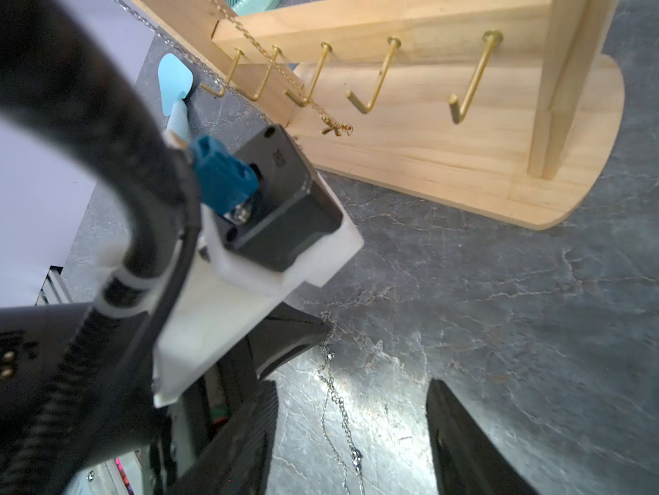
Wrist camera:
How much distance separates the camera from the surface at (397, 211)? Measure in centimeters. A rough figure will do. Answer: 19 cm
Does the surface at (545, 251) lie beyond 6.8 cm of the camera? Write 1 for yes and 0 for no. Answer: 1
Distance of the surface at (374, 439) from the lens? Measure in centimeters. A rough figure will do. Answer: 17 cm
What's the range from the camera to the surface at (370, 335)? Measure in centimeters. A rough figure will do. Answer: 18 cm
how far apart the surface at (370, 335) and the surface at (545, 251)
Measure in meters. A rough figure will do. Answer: 0.11 m
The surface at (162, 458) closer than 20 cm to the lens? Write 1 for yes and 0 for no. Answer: 1
